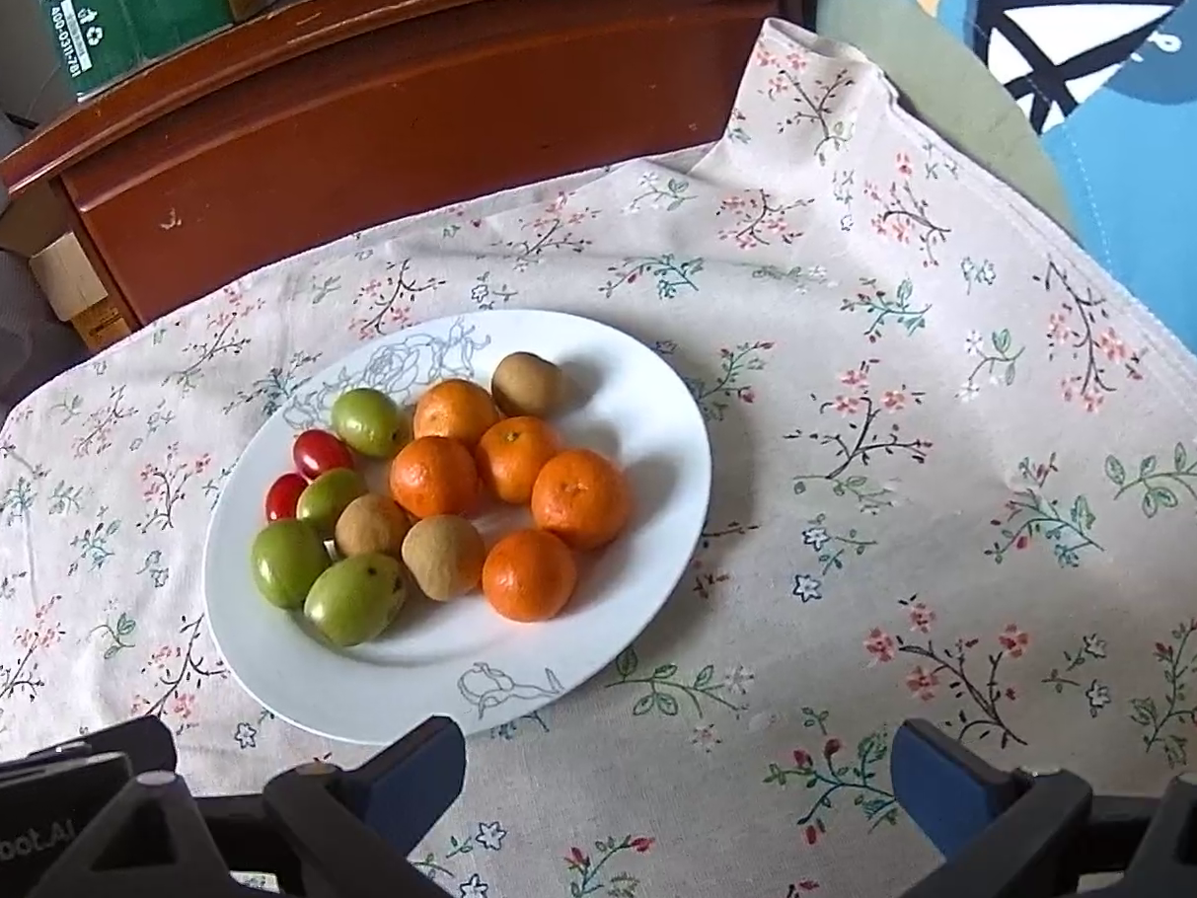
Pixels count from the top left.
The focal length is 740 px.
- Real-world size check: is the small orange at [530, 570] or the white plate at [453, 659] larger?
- The white plate
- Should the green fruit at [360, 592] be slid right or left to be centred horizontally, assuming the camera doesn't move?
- Right
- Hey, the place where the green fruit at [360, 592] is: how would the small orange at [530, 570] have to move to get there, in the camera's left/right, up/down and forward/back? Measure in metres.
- Left by 0.059 m, then down by 0.007 m, then forward by 0.003 m
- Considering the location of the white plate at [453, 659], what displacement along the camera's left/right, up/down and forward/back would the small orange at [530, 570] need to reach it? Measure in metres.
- Left by 0.028 m, then down by 0.029 m, then forward by 0.007 m
